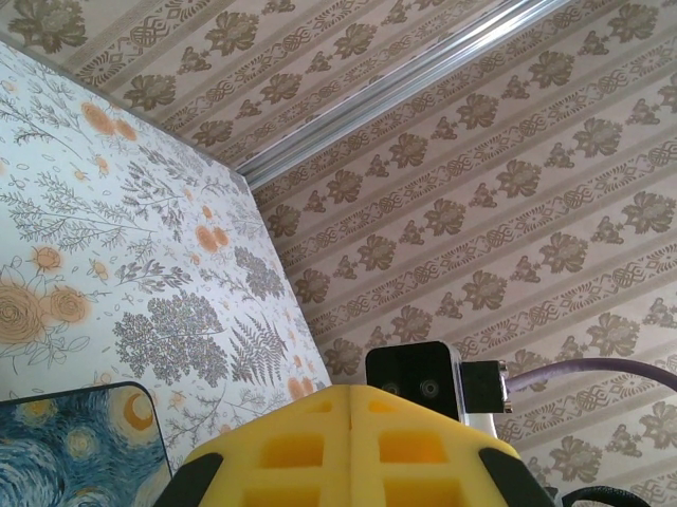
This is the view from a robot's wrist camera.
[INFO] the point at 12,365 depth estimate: 9.8 inches
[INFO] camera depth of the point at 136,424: 8.6 inches
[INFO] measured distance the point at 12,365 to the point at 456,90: 28.7 inches
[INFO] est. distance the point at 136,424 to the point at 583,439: 25.3 inches
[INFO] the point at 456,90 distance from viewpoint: 28.9 inches
